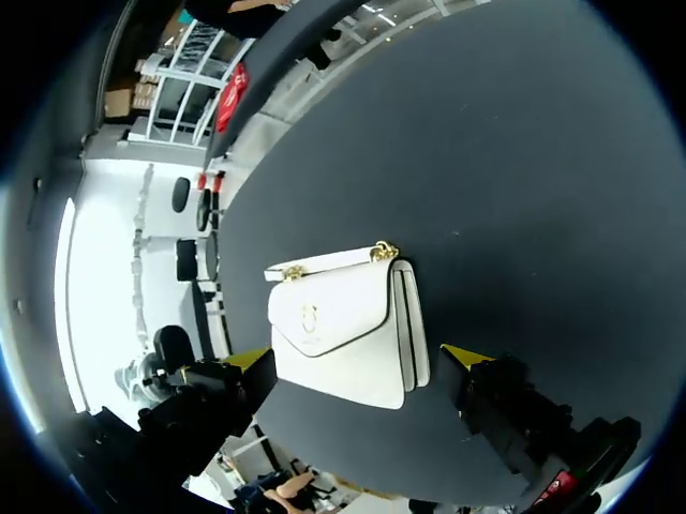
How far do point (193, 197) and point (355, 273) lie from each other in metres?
3.542

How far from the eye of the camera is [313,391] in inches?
12.88

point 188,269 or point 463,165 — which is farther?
point 188,269

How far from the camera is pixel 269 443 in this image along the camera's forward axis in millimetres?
1942

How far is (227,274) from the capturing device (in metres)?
0.571

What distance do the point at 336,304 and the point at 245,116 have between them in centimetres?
99.1

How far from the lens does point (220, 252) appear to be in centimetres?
62.5

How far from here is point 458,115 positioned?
18.0 centimetres

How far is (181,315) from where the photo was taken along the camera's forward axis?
1.536 m

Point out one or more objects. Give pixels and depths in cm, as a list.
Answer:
- bag [348, 323]: 19.4 cm

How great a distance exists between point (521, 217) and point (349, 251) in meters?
0.186

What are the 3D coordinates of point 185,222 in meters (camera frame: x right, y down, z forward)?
(-2.336, -0.596, 2.454)

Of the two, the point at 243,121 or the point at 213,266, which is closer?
the point at 243,121

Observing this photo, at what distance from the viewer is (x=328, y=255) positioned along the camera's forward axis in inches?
11.21

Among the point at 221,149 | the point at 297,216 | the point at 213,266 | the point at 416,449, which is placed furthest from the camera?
the point at 213,266

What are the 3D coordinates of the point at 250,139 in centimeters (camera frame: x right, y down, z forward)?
(-134.4, -161.2, 236.0)

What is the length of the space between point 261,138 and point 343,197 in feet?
8.338

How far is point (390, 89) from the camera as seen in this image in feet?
0.760
